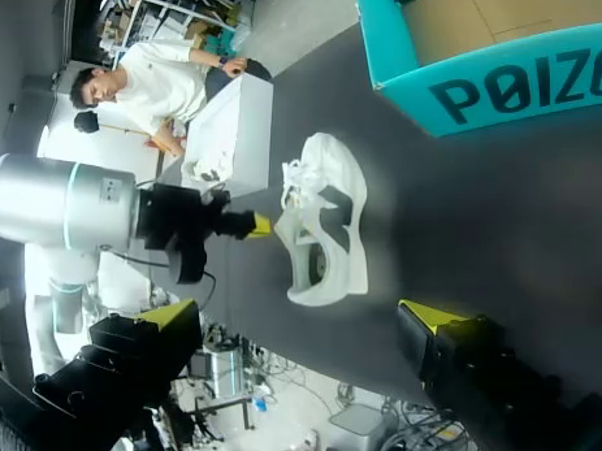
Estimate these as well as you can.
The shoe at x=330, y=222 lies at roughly 40 cm from the camera.
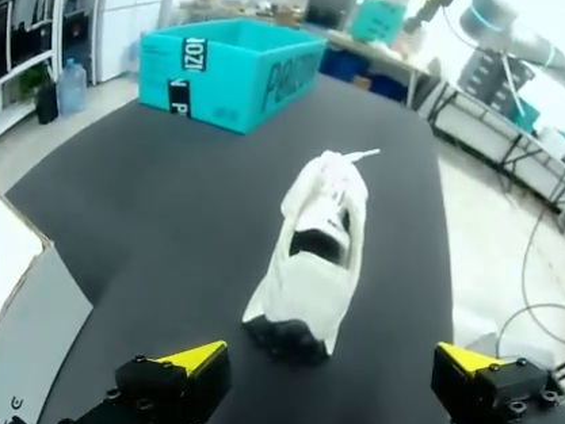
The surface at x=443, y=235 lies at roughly 43 cm from the camera.
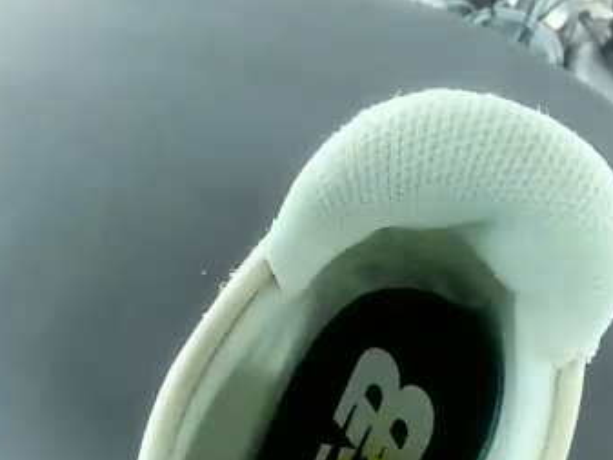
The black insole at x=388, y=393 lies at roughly 10 cm from the camera.
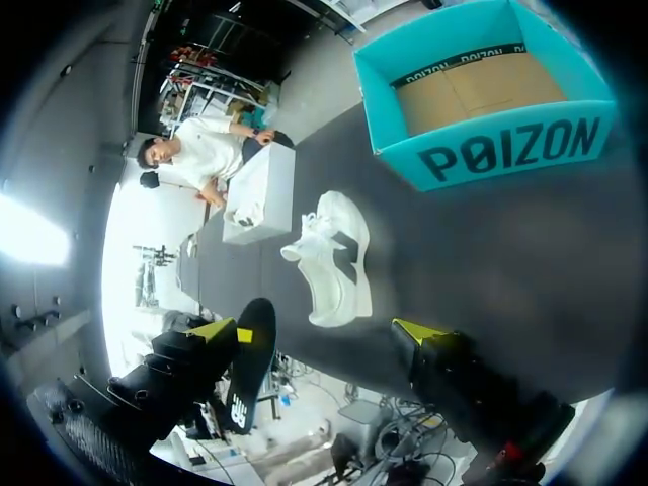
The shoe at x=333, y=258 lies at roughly 38 cm from the camera.
